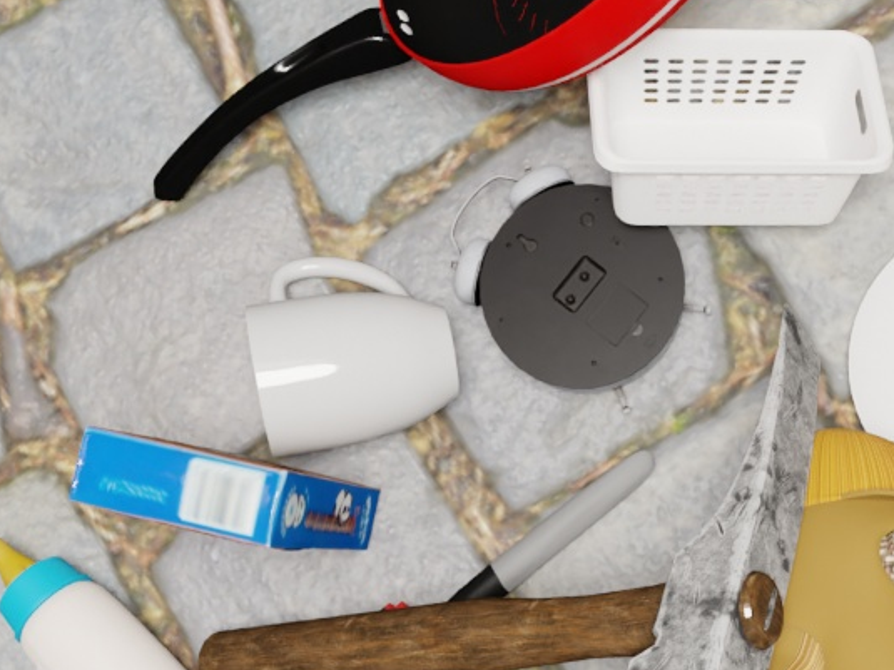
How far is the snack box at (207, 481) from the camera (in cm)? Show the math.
Endpoints: (75, 463), (373, 528)
Actual span ≈ 13.4 cm
Span in pixels = sqrt((373 - 75)^2 + (528 - 463)^2) = 305 px
Focal length ≈ 1530 px
Distance = focal length * actual span / span in pixels = 1530 * 13.4 / 305 = 67.2 cm
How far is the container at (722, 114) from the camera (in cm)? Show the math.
Endpoints: (590, 126), (889, 126)
Actual span ≈ 13.4 cm
Span in pixels = 889 - 590 = 299 px
Distance = focal length * actual span / span in pixels = 1530 * 13.4 / 299 = 68.6 cm
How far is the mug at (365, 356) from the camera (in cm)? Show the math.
Endpoints: (250, 356), (457, 357)
Actual span ≈ 9.8 cm
Span in pixels = sqrt((457 - 250)^2 + (357 - 356)^2) = 207 px
Distance = focal length * actual span / span in pixels = 1530 * 9.8 / 207 = 72.4 cm
